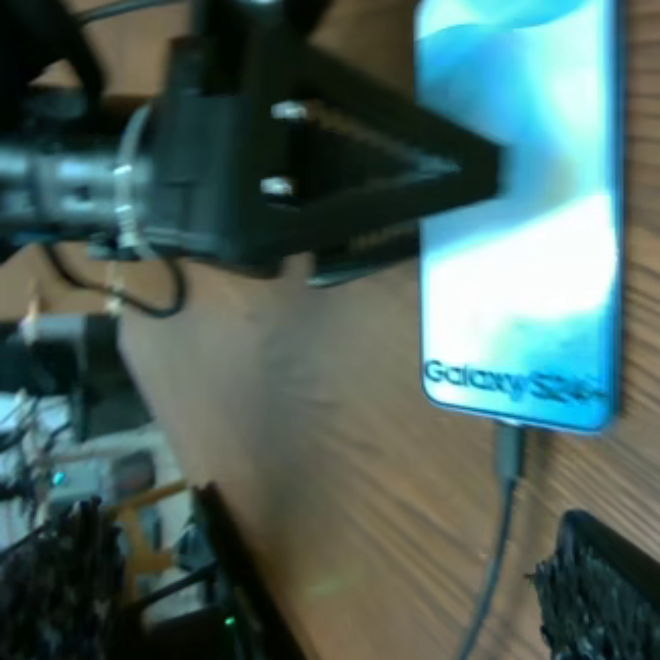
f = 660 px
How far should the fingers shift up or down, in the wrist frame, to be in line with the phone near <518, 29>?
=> up: 6.1cm
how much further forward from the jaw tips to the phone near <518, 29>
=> approximately 17.6cm
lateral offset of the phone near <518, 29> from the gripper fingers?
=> right: 6.0cm
